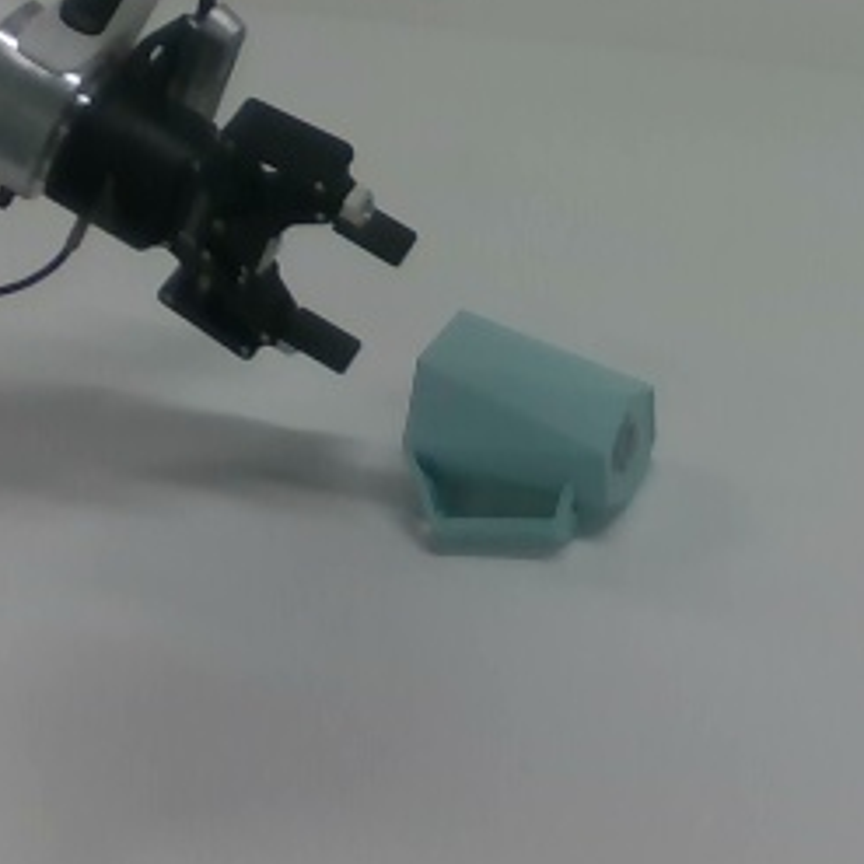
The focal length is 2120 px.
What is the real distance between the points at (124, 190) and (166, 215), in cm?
3.7
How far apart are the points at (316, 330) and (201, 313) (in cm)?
6.0
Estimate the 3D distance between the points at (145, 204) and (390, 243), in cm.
11.9
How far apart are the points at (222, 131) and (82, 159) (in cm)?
7.4
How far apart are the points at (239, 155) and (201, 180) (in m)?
0.034
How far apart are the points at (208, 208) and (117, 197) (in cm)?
4.3
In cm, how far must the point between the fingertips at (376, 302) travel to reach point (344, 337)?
4.4
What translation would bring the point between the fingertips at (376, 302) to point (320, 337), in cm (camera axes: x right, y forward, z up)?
-3.0, 2.9, -1.9
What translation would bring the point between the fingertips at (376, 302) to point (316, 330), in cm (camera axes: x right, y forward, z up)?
-3.2, 3.1, -1.6
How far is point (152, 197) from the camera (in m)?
1.012
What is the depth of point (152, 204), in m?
1.014
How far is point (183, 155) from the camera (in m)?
1.015
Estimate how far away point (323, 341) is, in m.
1.074
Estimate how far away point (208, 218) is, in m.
1.023
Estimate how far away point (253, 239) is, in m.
1.033
